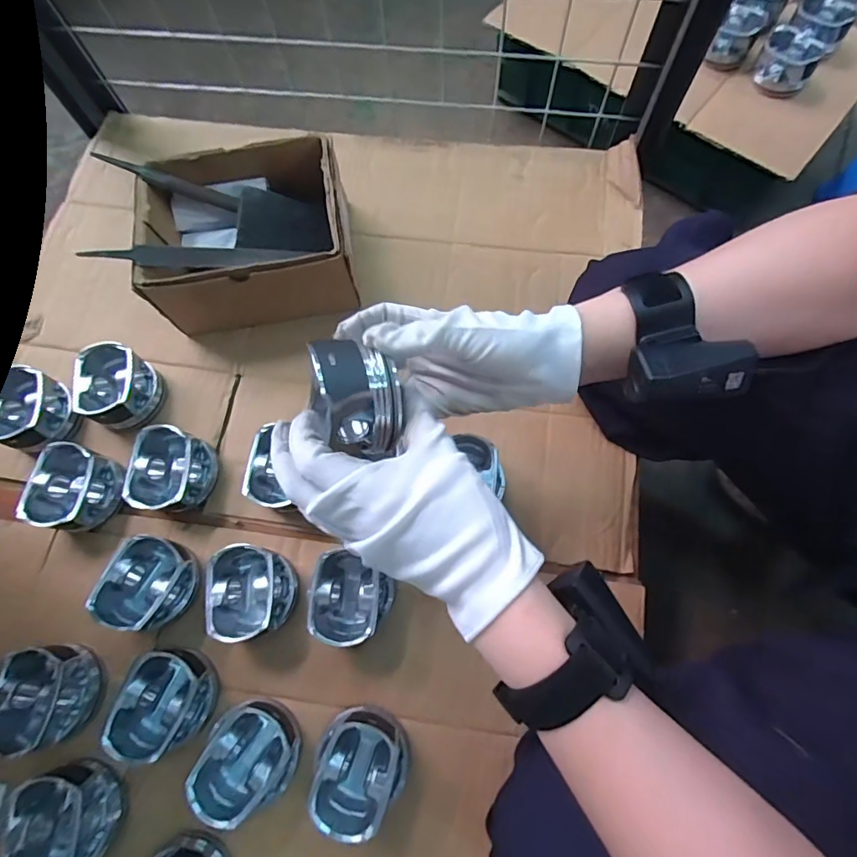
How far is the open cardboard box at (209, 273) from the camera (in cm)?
50.0
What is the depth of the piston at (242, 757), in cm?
38.1
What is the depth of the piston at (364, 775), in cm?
38.0
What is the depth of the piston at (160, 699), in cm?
39.6
